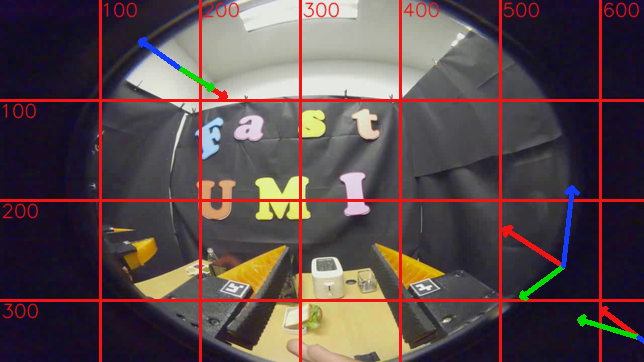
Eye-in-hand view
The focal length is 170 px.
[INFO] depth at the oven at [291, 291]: 45.9 cm.
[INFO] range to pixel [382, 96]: 118.5 cm.
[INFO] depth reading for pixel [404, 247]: 94.2 cm.
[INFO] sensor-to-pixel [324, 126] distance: 107.2 cm.
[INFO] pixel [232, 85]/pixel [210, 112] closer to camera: Pixel [210, 112].
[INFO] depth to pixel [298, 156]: 102.9 cm.
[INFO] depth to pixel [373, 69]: 145.9 cm.
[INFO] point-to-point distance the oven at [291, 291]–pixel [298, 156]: 86.8 cm.
